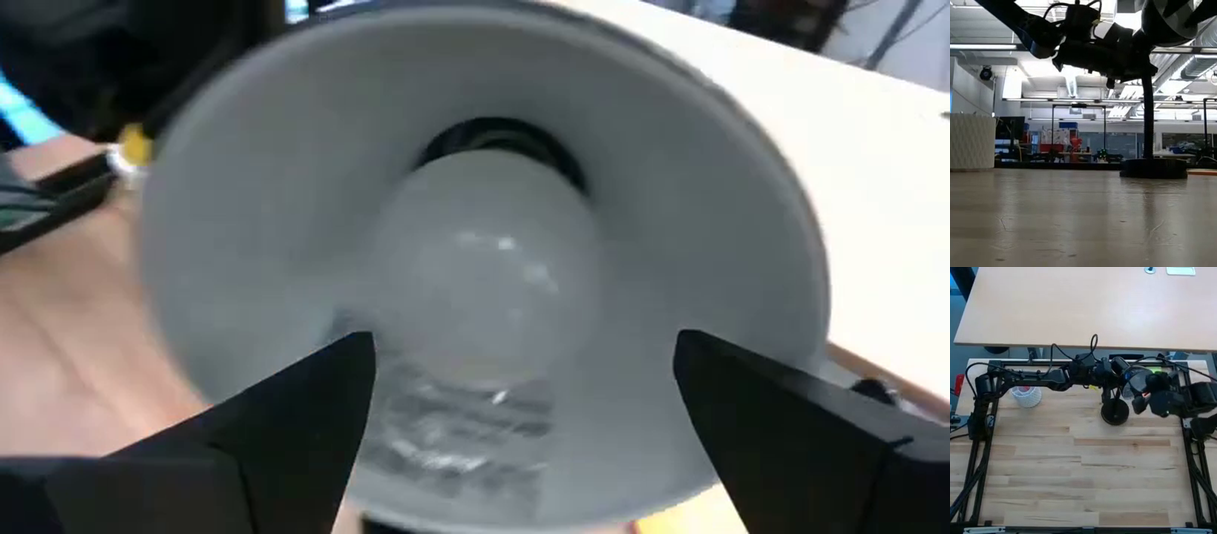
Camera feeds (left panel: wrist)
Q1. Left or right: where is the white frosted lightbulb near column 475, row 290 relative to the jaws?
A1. left

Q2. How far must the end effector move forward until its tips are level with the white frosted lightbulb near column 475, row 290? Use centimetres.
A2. 2.7

